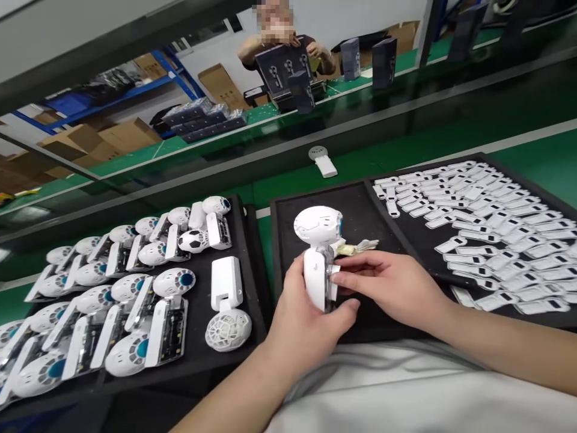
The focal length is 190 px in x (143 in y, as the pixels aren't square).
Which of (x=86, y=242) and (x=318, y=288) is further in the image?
(x=86, y=242)

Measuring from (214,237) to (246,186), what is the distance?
1.243ft

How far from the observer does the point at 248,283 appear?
342 mm

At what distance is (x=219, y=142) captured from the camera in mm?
1134

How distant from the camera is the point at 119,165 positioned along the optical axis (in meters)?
1.29

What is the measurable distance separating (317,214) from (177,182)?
37.66 inches

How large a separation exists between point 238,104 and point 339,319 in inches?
118.56

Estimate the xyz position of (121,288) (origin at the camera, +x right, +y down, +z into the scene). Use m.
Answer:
(-0.313, 0.177, 0.368)

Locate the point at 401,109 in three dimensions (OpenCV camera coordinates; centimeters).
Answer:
(52.4, -65.9, 83.0)

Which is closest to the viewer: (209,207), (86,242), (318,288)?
(318,288)

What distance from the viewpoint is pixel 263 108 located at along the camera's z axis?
3.843 ft

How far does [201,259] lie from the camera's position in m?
0.42

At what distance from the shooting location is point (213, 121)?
1034 mm

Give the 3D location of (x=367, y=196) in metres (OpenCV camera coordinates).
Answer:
(0.198, -0.067, 0.461)

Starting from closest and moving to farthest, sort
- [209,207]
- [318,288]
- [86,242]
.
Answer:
1. [318,288]
2. [209,207]
3. [86,242]

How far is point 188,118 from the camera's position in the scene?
1024mm

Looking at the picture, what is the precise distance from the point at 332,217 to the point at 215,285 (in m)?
0.26

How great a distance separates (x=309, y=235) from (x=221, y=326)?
0.22 meters

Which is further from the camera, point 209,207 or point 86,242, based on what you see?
point 86,242

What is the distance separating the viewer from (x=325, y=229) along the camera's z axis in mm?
206

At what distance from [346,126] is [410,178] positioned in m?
0.59

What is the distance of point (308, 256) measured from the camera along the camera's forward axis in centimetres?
22.4

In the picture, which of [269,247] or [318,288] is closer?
[318,288]
